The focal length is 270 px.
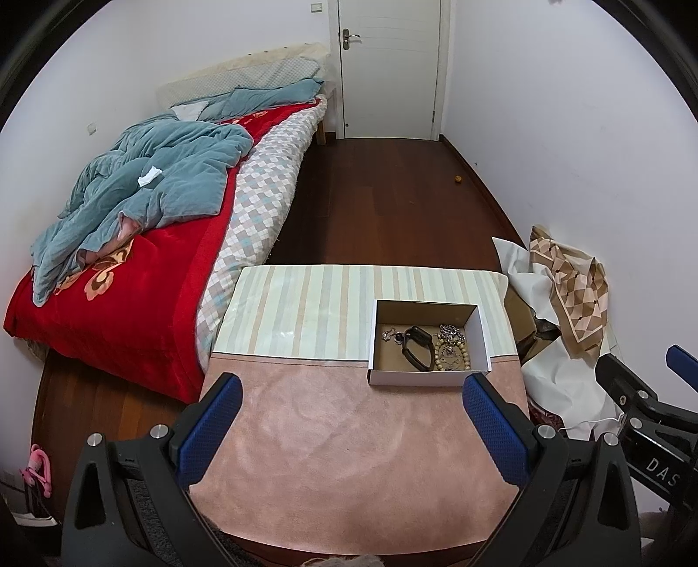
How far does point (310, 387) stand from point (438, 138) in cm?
246.4

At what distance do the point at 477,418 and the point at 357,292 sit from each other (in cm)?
43.2

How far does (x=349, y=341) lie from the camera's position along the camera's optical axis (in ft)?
1.503

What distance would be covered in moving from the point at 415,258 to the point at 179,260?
0.962 meters

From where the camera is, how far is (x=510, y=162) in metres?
1.102

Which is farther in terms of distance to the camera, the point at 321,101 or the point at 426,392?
the point at 321,101

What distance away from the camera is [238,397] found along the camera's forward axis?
0.349ft

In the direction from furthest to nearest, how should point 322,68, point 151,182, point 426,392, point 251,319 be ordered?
point 322,68
point 151,182
point 251,319
point 426,392

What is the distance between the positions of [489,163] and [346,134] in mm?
1309

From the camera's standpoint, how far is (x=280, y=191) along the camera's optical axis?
0.765m

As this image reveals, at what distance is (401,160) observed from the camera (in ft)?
5.899

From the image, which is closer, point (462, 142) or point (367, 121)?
point (462, 142)

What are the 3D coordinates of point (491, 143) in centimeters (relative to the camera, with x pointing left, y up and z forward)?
(-84.1, 91.3, 125.0)

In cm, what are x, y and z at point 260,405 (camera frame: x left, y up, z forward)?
(14.6, -17.7, 39.0)

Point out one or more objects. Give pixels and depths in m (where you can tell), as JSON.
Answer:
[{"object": "bed", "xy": [144, 244], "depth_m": 0.561}, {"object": "table", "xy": [349, 458], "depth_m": 0.340}, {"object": "silver chain", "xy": [452, 333]}, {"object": "wooden bead bracelet", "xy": [452, 356]}, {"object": "closed door", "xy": [393, 66]}, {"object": "shallow white cardboard box", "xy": [378, 345]}]

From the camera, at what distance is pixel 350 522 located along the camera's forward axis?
10.95 inches

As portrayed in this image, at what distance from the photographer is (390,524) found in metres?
0.274

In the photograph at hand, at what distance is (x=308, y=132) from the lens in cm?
115.7
